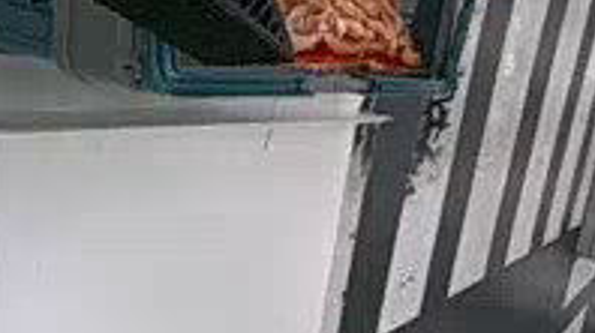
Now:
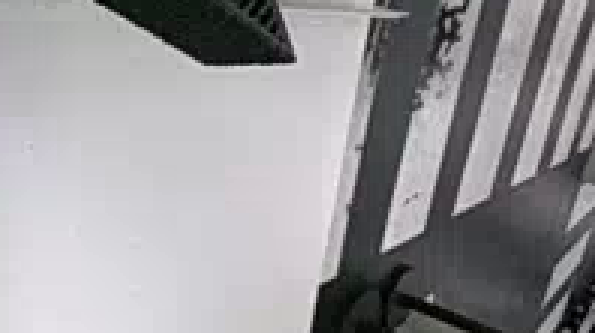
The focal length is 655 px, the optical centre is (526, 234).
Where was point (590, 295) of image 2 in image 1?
out of view
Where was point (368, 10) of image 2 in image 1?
[353, 117]
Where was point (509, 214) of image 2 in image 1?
[503, 293]
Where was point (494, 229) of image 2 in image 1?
[489, 309]
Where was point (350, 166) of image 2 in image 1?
[343, 253]
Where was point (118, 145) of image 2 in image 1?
[123, 255]
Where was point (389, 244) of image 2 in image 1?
[384, 329]
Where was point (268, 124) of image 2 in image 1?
[262, 226]
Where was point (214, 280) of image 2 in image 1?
out of view
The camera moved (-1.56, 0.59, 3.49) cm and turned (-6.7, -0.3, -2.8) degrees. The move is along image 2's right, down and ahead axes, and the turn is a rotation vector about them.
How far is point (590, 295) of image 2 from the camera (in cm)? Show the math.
Match in image 1: out of view, so can't triangulate
Depth by eye ≈ 1091.6 cm
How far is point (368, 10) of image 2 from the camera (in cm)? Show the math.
Match in image 1: (353, 117)
Lens distortion: small
Corrected for the turn = (353, 117) rotated by (6.7, 0.3, 2.8) degrees = (360, 28)
Disparity in y = 28 − 10 = 18 px
Pixels from centre = 28 − 234 = -206 px
Depth = (focal length × move down − pixels from centre × move ahead) ÷ disparity = (655 × 0.59 − (-206) × 3.49) ÷ 18 = (386.45 − (-718.94)) ÷ 18 = 1105.39 ÷ 18 = 61.4 cm
